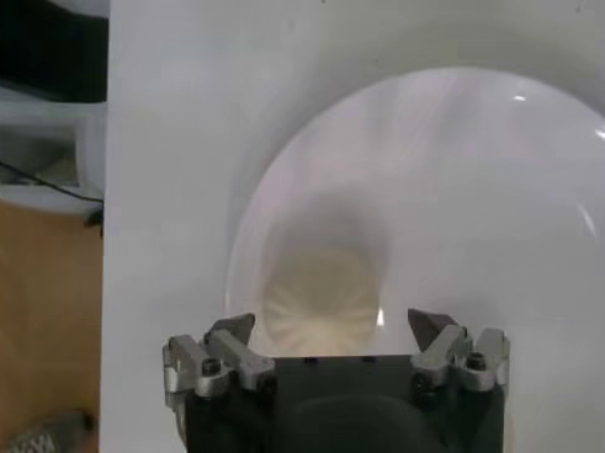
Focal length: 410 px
Input: Camera distance of the pleated bun located at column 319, row 297?
[a] 19 cm
[b] 64 cm
[c] 43 cm
[d] 29 cm
Output: d
Input: Can you see whether pixel column 100, row 56 or pixel column 250, row 230 is farther from the camera?
[a] pixel column 250, row 230
[b] pixel column 100, row 56
Output: b
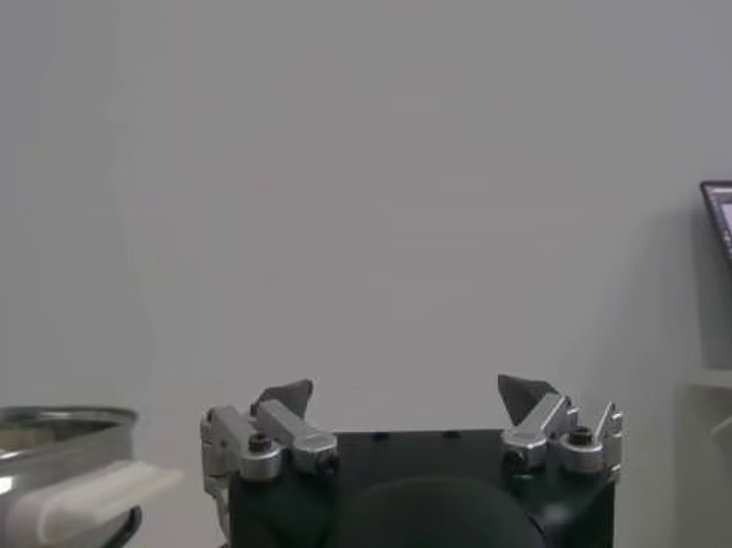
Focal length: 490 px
Input: Camera distance of pixel column 682, row 210?
[a] 13 cm
[b] 28 cm
[c] 61 cm
Output: c
